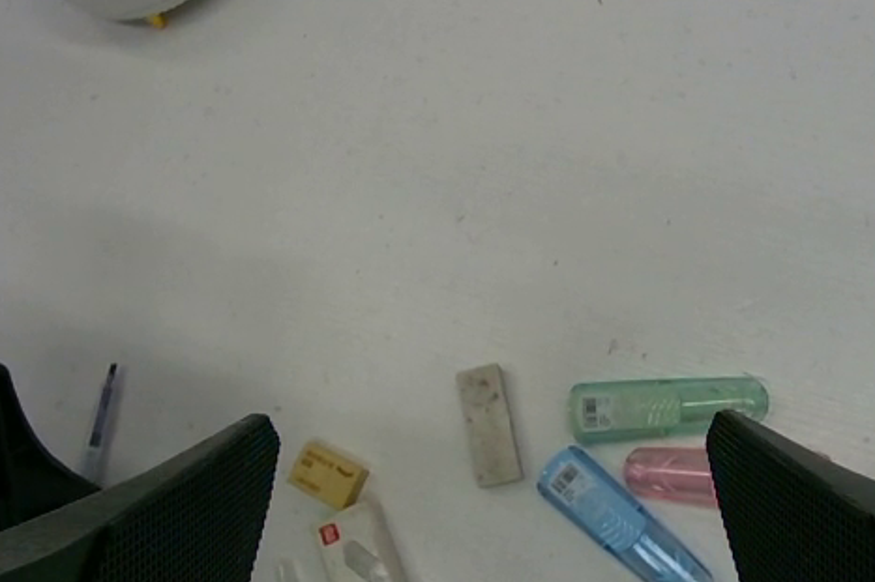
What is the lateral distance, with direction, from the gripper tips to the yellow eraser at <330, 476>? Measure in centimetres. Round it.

8cm left

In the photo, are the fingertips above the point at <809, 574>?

Yep

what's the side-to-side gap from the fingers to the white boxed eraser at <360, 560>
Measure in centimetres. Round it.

6cm left

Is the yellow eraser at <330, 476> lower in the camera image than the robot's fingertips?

Yep

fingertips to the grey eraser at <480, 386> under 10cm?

Nope

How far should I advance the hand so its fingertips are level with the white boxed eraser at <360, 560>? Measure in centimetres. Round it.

5cm

